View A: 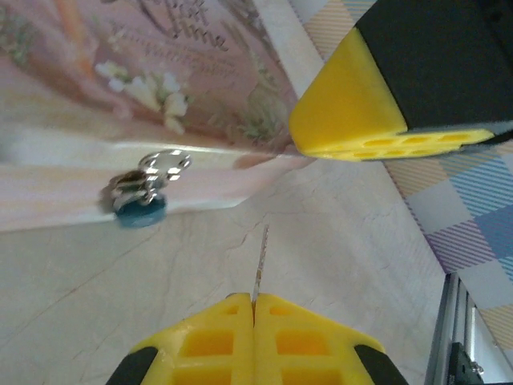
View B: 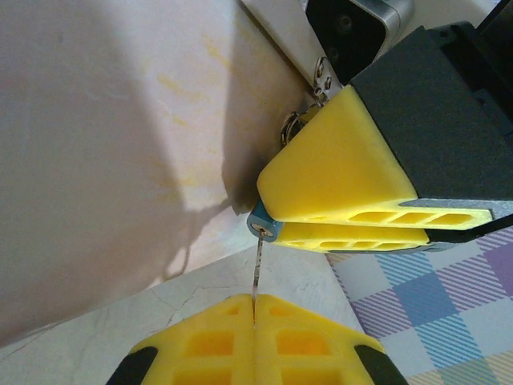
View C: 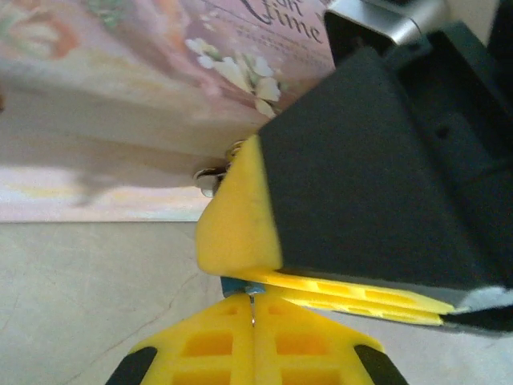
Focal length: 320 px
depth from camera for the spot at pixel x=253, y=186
7.3 centimeters

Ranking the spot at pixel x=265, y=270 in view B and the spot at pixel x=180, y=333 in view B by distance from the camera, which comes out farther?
the spot at pixel x=265, y=270 in view B

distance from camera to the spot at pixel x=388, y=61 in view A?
9.0 centimeters

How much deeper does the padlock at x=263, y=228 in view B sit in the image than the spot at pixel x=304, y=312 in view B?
2.6 centimeters

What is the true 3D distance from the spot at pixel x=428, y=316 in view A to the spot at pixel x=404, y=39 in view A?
45.8 centimeters

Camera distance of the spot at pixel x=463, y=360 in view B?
59.8 centimeters

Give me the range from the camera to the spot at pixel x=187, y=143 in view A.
12.4 centimeters

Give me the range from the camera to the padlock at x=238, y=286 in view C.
9.0 centimeters

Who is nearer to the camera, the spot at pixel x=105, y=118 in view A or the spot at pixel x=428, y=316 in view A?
the spot at pixel x=105, y=118 in view A

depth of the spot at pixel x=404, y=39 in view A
8.7 centimeters

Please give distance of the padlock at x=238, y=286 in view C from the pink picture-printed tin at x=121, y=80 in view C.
6.3 centimeters

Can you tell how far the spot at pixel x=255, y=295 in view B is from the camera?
8.9 centimeters

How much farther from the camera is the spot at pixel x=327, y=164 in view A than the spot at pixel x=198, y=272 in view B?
14.4 centimeters

